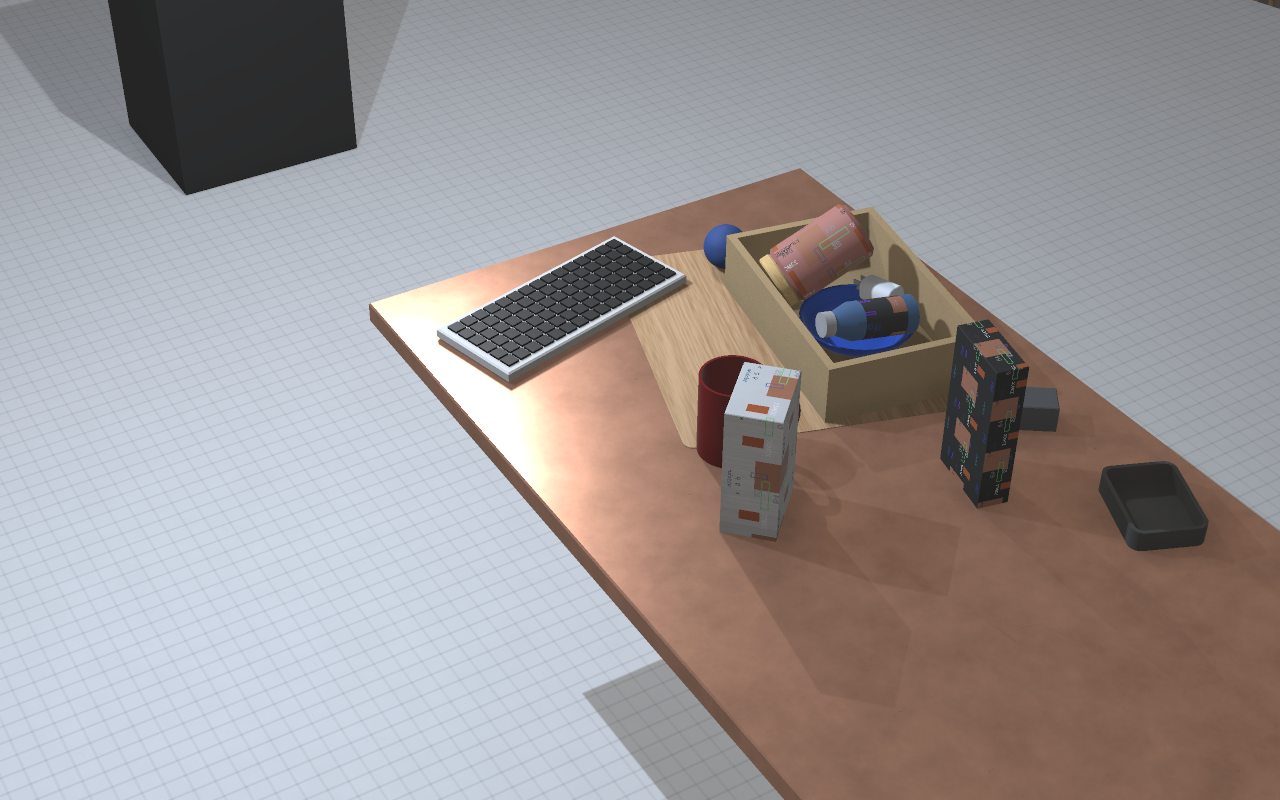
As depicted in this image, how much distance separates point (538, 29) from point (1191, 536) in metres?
2.880

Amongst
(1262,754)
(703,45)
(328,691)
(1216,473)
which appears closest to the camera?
(1262,754)

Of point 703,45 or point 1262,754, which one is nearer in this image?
point 1262,754

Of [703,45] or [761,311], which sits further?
[703,45]

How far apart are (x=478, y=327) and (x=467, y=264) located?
1468 mm

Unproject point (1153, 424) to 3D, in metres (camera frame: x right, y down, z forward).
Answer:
(0.902, 0.043, 3.367)

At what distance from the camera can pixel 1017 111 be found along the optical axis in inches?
168.23

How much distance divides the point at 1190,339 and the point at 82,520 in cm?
201.3

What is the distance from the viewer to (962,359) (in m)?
2.038

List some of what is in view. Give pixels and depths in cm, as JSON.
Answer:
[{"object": "keyboard", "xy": [560, 308], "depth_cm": 234.4}, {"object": "bottle", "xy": [870, 318], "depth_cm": 222.8}]

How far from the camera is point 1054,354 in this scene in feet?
11.590

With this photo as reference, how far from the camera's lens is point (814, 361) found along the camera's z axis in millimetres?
2184

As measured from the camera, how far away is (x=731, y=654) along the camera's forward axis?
1.895m

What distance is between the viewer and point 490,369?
89.17 inches

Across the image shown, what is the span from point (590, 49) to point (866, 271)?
2.200 metres

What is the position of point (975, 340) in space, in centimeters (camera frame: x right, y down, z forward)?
(35.2, -6.2, 201.0)

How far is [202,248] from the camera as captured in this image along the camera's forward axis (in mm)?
3800

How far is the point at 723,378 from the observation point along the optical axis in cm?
214.0
